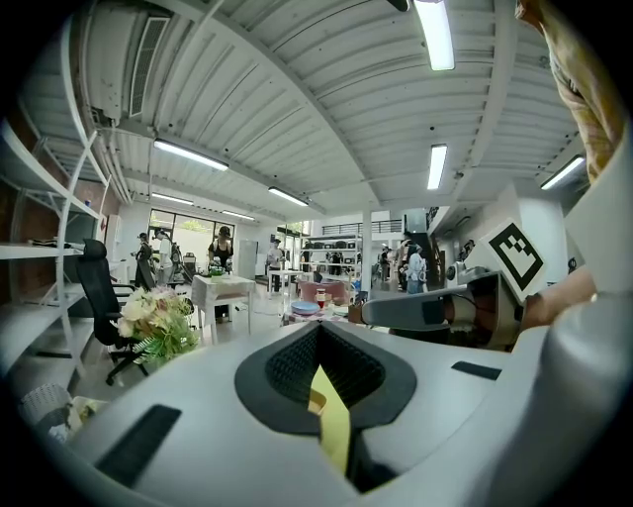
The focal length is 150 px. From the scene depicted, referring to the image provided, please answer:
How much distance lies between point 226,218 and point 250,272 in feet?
7.753

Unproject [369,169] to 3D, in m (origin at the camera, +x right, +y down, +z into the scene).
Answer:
(1.100, -1.765, 2.872)

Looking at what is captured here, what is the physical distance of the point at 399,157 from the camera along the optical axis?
7.699 feet

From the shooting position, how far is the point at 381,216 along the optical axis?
495.7cm

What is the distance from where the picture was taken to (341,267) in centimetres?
467.6

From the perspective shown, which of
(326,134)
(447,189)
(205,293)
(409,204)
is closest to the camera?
(205,293)

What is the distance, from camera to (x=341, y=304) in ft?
5.097

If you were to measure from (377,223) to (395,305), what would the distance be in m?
5.356

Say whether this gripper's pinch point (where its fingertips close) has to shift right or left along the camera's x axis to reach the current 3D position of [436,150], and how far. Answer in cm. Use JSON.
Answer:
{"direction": "right", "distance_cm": 156.2}

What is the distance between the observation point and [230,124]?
5.423ft

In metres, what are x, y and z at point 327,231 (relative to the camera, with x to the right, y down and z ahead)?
(0.348, -0.739, 5.227)

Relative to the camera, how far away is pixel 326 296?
5.002ft

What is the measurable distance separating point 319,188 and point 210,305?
3.660 m

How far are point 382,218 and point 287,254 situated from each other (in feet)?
11.727

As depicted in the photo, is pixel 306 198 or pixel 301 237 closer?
pixel 306 198

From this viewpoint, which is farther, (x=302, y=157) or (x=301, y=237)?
(x=301, y=237)

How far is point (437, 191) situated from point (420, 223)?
1670 millimetres

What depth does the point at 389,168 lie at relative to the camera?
108.12 inches

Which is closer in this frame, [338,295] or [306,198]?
[338,295]

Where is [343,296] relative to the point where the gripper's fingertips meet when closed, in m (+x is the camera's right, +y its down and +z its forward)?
(0.279, 0.446, 1.509)

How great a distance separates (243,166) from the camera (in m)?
2.765

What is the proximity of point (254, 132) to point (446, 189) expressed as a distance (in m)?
4.570

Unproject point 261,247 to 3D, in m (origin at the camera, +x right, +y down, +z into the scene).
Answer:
(-2.132, -0.189, 5.432)

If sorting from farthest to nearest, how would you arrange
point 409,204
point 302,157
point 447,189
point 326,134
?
point 409,204, point 447,189, point 302,157, point 326,134

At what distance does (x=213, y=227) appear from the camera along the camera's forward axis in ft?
17.758

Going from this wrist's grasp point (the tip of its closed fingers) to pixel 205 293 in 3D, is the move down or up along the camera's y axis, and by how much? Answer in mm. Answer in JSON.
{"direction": "down", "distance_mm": 417}

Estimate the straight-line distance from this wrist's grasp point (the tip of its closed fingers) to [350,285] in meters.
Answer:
1.398
